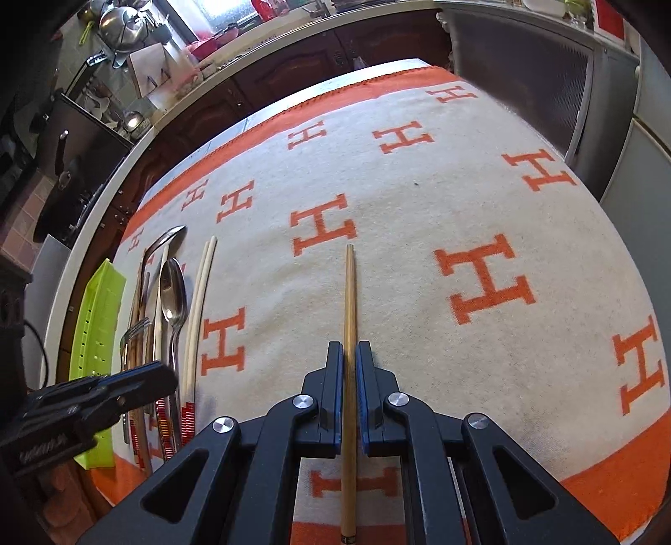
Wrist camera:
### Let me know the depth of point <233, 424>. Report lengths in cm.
roughly 6.6 centimeters

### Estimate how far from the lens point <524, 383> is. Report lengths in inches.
roughly 3.8 inches

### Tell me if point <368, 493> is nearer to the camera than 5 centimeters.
no

